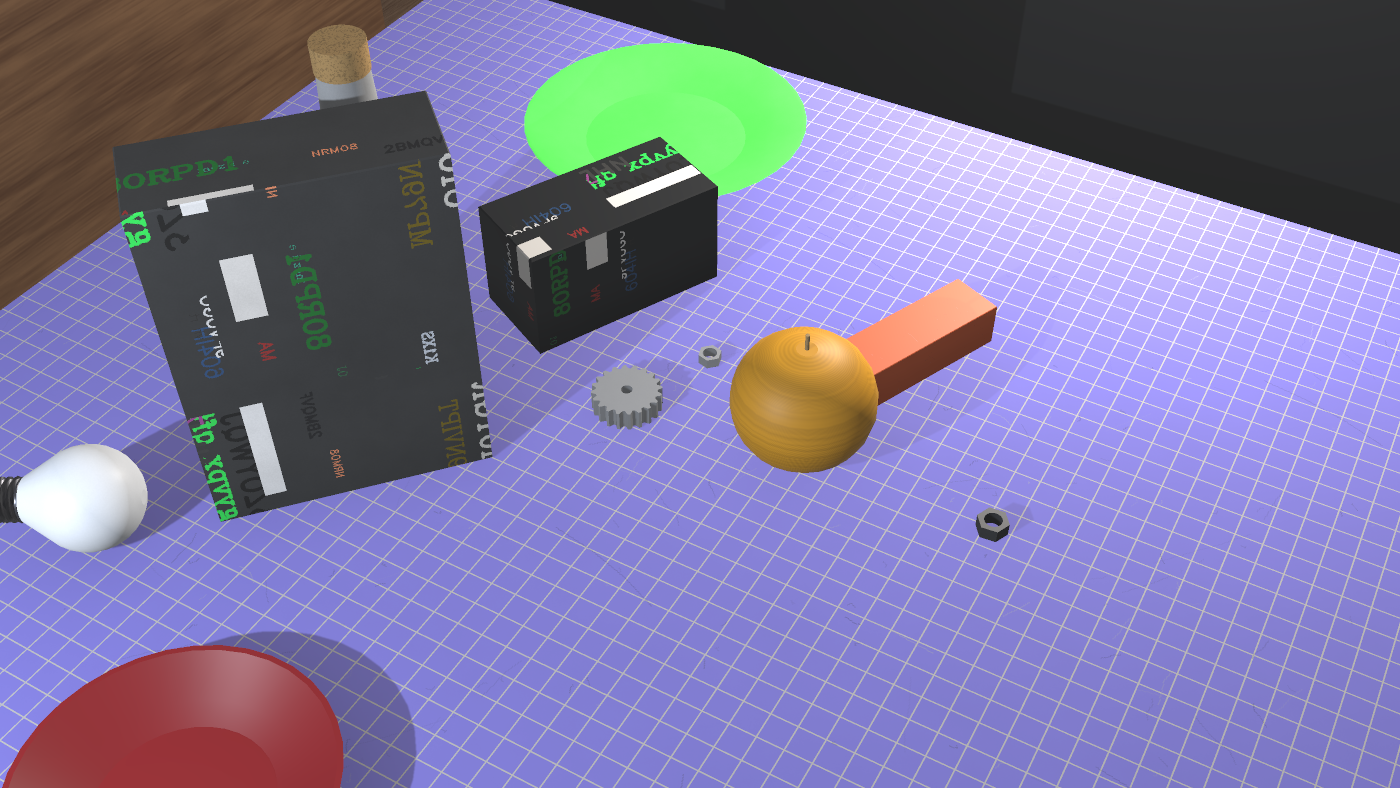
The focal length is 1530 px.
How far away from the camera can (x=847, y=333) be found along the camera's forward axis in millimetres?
967

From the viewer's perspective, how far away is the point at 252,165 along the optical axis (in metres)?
0.735

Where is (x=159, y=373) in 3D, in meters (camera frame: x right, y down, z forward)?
(-0.333, -0.013, 0.942)

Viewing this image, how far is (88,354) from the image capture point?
3.131 ft

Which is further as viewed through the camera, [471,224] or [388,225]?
[471,224]

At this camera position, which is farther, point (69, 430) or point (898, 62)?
point (898, 62)

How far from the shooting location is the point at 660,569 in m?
0.829

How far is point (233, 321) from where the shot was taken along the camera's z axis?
766 millimetres

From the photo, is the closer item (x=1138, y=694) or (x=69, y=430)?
(x=1138, y=694)

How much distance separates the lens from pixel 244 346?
778mm

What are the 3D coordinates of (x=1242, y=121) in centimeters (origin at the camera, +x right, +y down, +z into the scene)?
(41.0, -20.6, 115.6)

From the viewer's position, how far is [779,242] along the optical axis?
40.70 inches

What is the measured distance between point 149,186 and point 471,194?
1.205 ft

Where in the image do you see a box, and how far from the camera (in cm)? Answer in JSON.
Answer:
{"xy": [600, 242], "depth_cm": 92.6}

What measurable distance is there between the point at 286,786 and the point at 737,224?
0.494 metres

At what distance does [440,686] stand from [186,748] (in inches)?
4.90

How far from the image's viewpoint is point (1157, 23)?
3.746ft

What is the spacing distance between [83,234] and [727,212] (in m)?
0.500
